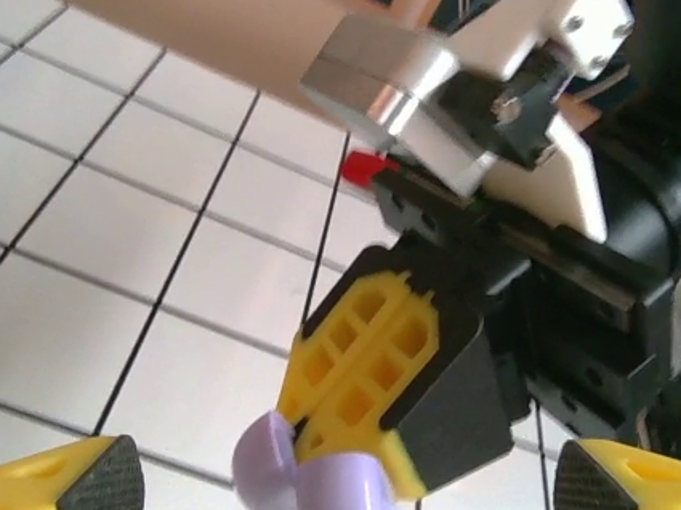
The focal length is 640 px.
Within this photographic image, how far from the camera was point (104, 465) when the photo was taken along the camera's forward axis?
84 mm

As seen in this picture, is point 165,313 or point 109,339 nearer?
point 109,339

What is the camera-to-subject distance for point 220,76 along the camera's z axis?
626 millimetres

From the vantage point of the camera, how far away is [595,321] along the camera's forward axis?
0.563ft

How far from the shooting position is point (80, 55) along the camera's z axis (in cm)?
56.0

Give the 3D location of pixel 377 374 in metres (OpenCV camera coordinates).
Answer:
(0.010, 0.033, 0.178)

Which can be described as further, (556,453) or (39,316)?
(556,453)

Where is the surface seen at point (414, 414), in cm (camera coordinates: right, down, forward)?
(1.9, 4.1, 16.2)

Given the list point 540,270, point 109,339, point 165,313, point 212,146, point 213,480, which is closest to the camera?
point 540,270

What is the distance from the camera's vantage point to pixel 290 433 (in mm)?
175

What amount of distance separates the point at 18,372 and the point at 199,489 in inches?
4.78

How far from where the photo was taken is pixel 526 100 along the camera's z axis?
0.132m

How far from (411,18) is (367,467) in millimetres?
565

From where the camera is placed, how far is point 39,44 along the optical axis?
54.7 centimetres

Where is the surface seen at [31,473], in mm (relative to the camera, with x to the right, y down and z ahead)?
(-40, 28, 82)

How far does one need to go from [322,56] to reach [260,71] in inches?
21.63

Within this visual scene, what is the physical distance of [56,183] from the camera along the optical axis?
456mm

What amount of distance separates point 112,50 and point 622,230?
529mm

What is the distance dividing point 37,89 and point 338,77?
447 millimetres

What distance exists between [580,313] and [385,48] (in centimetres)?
8.9

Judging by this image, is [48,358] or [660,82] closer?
[660,82]

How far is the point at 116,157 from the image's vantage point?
49.6 centimetres

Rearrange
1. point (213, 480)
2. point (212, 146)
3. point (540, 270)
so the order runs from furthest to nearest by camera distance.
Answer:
point (212, 146) → point (213, 480) → point (540, 270)
